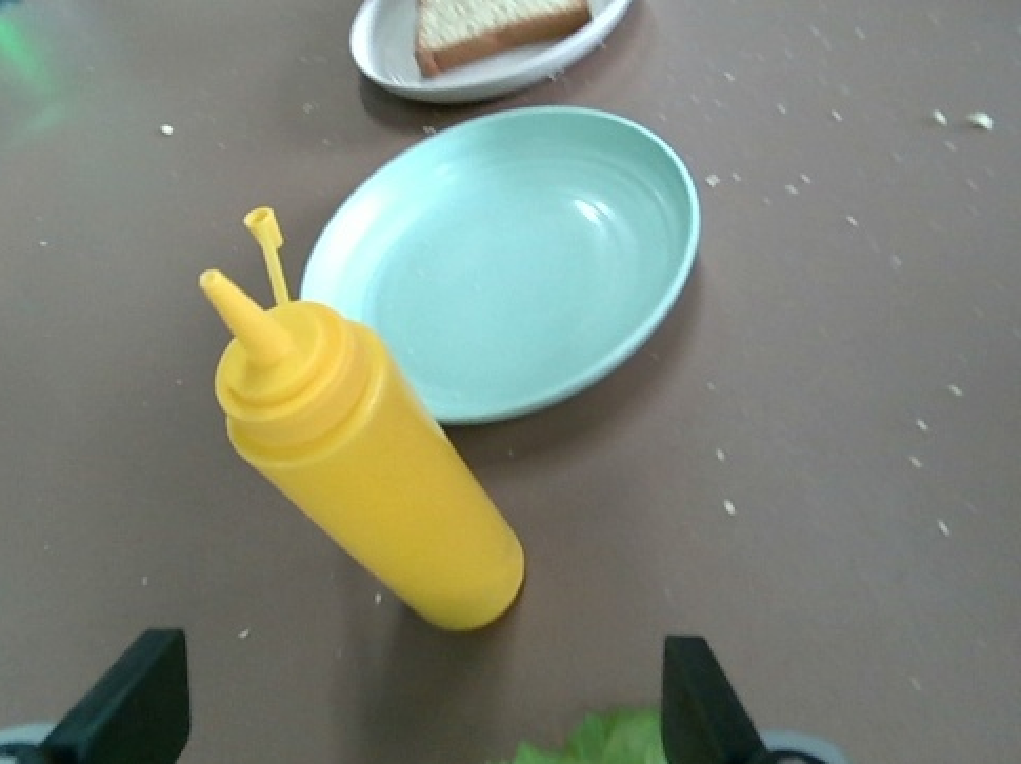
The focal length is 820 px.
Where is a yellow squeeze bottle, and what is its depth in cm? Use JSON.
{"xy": [329, 421], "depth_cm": 20.0}
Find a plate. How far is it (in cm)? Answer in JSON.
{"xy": [516, 249], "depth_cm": 41.3}
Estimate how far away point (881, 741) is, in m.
0.244
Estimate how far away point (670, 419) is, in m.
0.332
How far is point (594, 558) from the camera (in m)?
0.307
